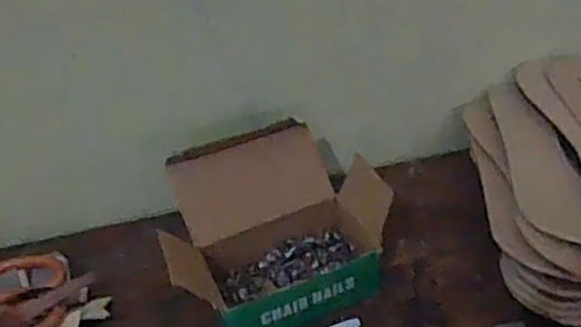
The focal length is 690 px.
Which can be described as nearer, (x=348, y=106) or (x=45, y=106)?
(x=45, y=106)

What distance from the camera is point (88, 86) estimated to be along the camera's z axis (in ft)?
1.835

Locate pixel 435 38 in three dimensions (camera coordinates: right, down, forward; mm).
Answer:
(128, -110, 609)

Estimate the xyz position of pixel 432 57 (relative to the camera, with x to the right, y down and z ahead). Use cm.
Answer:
(12.7, -9.5, 61.8)

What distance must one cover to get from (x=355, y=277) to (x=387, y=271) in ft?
0.166

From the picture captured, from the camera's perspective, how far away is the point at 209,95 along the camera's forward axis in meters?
0.573

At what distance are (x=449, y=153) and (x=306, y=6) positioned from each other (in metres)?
0.188

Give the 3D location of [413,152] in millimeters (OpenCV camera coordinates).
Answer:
(116, -10, 651)

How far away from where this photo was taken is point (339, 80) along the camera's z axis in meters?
0.613

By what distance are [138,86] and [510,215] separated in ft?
1.013

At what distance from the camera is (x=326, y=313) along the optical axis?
0.506 metres

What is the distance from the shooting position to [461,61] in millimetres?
619

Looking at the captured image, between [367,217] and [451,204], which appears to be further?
[451,204]

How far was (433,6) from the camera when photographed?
595 mm

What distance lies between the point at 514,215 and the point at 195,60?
27.5cm

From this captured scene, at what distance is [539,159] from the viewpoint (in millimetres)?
549

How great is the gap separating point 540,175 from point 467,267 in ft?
0.300

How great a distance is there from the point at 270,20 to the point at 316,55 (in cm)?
5.3

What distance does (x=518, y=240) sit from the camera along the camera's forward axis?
486 mm

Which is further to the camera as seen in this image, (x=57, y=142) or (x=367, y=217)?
(x=57, y=142)

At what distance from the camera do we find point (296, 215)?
21.82 inches
